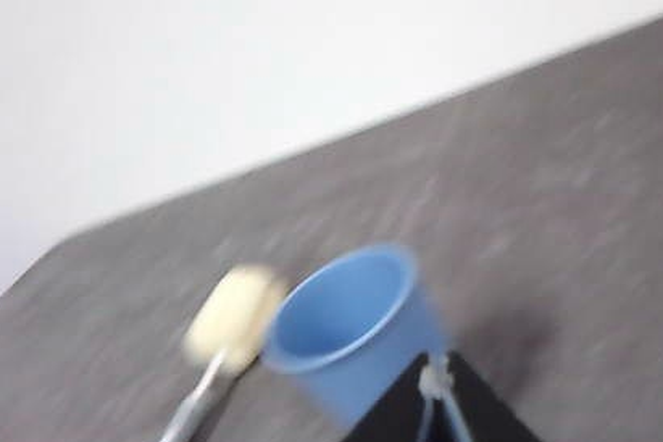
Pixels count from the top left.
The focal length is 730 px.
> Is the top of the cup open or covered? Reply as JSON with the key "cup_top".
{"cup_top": "open"}
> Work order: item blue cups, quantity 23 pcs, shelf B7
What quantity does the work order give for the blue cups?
The work order gives a quantity of 23 pcs.
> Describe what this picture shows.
A blurry, tilted view shows a gripper close to a blue cup on a grey surface, with a pale-headed tool lying beside the cup.
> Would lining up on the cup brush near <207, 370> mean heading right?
No
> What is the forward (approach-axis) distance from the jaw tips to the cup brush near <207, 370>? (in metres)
0.334
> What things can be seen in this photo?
There is a blue cup, a tool with a pale yellow head and a slim handle, a grey surface, and part of a dark gripper.
